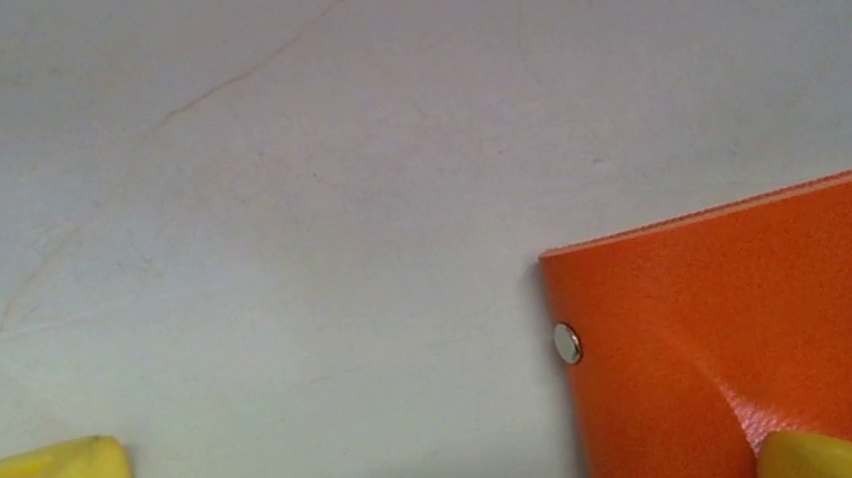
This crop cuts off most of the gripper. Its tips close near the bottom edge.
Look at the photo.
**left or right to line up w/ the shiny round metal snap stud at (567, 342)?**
Right.

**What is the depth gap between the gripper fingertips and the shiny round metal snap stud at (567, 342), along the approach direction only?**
About 10 millimetres.

